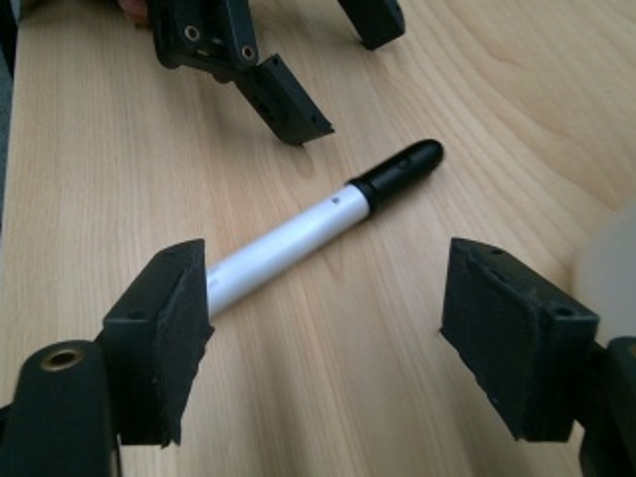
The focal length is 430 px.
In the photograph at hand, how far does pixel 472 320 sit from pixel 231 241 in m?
0.103

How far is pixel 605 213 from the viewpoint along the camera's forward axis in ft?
0.640

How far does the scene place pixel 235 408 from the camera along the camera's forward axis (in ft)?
0.457

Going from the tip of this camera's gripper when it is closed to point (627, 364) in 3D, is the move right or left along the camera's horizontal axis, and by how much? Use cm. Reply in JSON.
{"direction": "right", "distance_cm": 4.3}

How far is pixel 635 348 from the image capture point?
68mm

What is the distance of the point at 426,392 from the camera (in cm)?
14.9

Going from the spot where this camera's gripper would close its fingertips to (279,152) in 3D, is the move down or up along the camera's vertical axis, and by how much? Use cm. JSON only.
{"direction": "up", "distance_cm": 4.6}

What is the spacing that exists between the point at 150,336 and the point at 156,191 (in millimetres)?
124

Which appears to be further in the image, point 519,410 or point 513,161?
point 513,161

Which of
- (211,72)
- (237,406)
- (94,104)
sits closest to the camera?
(237,406)

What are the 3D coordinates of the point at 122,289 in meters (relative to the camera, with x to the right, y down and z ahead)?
(-0.072, 0.019, 0.154)

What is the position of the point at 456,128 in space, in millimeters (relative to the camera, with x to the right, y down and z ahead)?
(66, -53, 213)

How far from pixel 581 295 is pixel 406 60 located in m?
0.146

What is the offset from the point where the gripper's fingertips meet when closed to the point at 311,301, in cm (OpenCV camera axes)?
(-0.4, 1.7, 4.8)

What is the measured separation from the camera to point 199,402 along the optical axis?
13.9 cm

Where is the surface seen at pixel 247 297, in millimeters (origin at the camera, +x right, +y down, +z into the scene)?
(-26, 22, 158)

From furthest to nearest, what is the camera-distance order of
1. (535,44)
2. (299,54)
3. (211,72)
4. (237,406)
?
(535,44) → (299,54) → (211,72) → (237,406)

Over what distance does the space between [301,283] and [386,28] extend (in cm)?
14.4

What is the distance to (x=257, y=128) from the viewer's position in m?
0.200

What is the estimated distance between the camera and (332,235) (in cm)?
16.6

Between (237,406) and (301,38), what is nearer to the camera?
(237,406)

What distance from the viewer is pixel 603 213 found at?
195 mm

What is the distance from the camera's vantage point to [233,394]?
14.1 centimetres

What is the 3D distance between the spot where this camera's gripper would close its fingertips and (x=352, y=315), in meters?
0.054

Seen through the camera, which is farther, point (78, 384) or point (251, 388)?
point (251, 388)

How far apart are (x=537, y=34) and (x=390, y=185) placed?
0.158 m

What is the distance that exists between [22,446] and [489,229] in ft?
0.577
